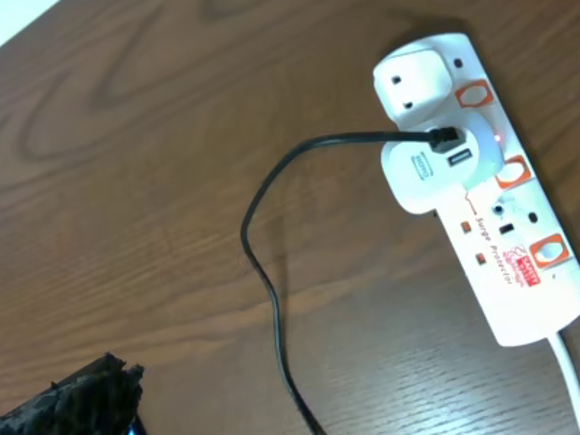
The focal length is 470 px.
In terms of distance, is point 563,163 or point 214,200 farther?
point 214,200

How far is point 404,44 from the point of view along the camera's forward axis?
0.328 metres

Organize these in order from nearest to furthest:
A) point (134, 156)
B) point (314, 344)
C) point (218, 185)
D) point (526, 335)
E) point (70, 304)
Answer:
point (526, 335) < point (314, 344) < point (218, 185) < point (134, 156) < point (70, 304)

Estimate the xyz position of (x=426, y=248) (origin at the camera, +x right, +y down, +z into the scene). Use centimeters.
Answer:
(9.8, 2.2, 32.9)

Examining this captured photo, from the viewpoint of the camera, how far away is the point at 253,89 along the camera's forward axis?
38.2 centimetres

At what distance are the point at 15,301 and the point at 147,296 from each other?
0.167 metres

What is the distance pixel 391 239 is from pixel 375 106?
9.8 cm

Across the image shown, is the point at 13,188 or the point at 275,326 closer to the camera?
the point at 275,326

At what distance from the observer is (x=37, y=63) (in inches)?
18.91

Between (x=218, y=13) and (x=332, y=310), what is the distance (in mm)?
256

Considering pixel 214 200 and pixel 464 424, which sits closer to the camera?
pixel 464 424

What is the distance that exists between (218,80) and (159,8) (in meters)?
0.089

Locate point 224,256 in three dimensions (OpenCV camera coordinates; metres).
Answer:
(-0.053, 0.032, 0.402)

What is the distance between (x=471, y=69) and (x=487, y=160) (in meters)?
0.071

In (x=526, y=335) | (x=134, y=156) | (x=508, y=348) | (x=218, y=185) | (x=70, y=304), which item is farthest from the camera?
(x=70, y=304)

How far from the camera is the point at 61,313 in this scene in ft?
1.590

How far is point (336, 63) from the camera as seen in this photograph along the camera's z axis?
35.1 cm

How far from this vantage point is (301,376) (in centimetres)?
37.7

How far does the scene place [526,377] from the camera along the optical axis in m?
0.303

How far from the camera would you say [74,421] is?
0.276 feet

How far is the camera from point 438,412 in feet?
1.085

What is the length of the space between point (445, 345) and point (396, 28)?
23.0 centimetres

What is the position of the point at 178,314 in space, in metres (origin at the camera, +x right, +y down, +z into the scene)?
(-0.095, 0.085, 0.425)
